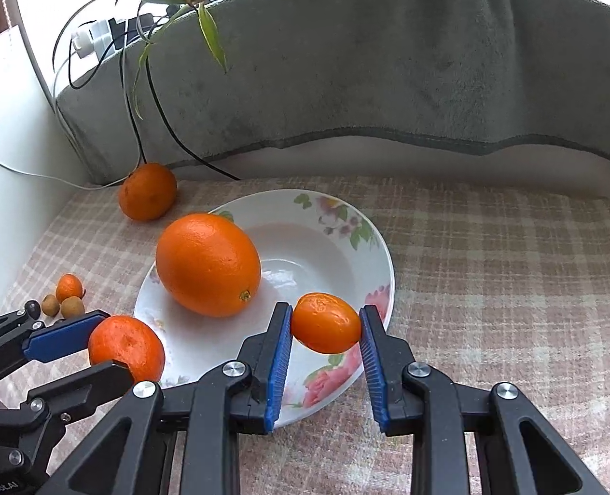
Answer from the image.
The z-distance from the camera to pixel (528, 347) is 5.4 in.
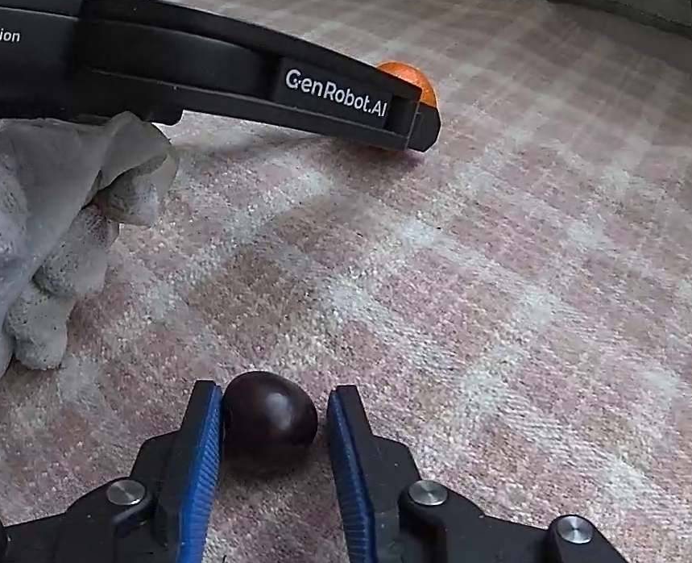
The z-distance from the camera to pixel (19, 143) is 3.5 in.
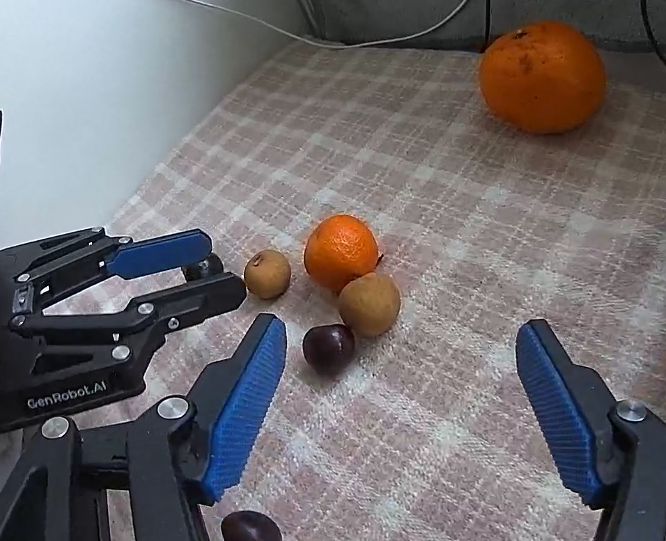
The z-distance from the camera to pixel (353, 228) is 8.1 in.
